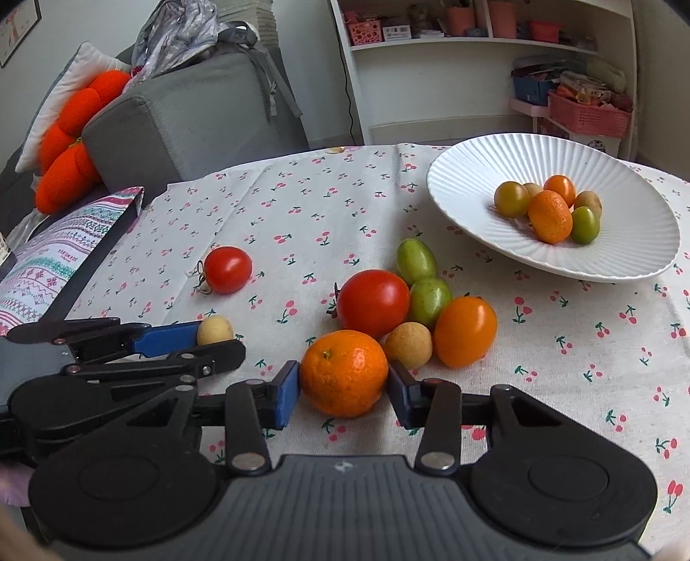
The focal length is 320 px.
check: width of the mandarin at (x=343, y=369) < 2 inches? yes
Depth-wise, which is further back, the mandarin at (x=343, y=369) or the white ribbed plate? the white ribbed plate
